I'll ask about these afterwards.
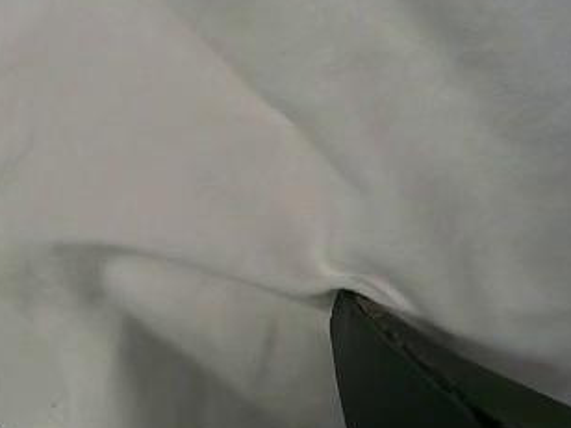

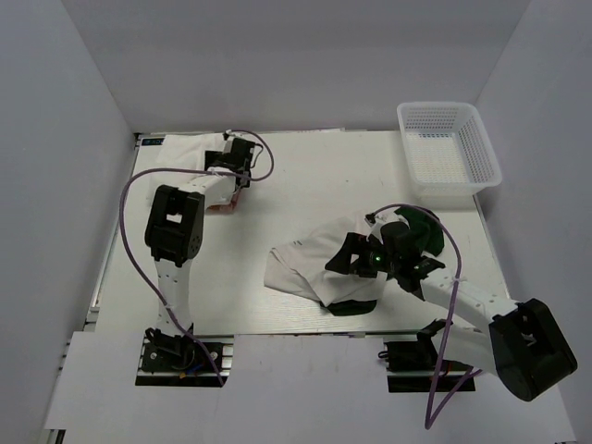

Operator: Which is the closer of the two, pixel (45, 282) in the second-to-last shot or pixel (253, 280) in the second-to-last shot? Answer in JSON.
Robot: {"answer": "pixel (253, 280) in the second-to-last shot"}
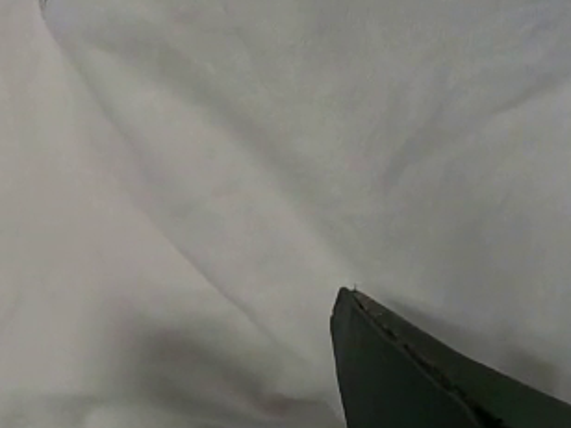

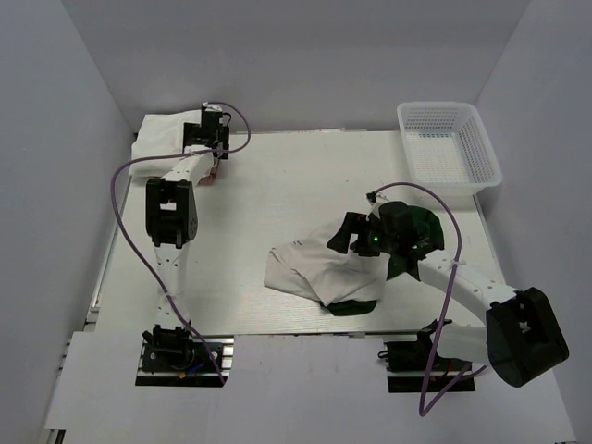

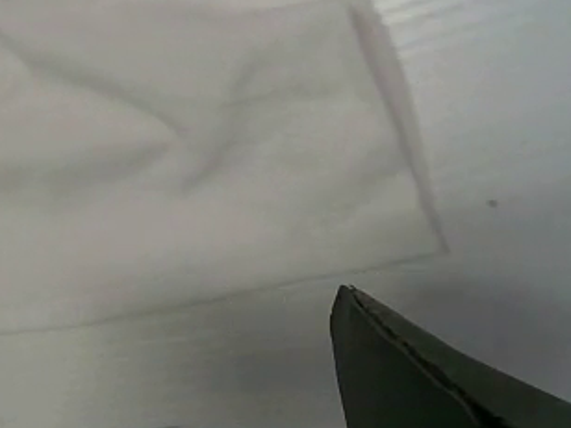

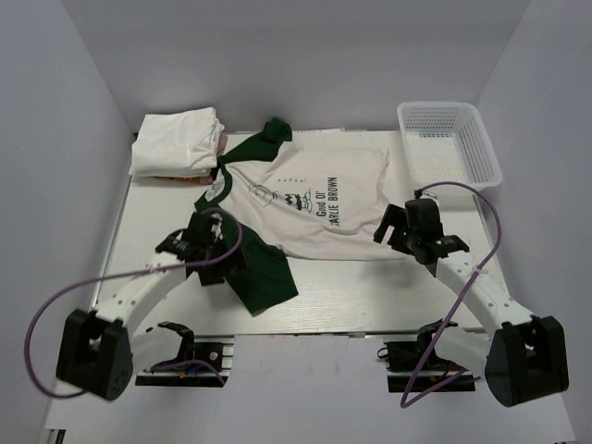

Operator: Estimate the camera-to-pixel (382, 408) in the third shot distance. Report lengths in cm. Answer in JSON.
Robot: {"answer_cm": 12.1}
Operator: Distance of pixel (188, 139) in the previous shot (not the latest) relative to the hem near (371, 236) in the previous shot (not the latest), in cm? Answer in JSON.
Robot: {"answer_cm": 6.1}
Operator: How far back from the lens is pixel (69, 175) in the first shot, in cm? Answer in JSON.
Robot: {"answer_cm": 17.5}
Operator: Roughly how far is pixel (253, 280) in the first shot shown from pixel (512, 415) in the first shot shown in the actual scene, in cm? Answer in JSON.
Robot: {"answer_cm": 7.5}
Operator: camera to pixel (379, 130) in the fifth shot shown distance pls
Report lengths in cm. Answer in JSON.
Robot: {"answer_cm": 21.1}
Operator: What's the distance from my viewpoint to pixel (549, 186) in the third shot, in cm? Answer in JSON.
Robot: {"answer_cm": 19.2}
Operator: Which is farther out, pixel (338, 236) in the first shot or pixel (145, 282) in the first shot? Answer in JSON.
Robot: {"answer": "pixel (145, 282) in the first shot"}
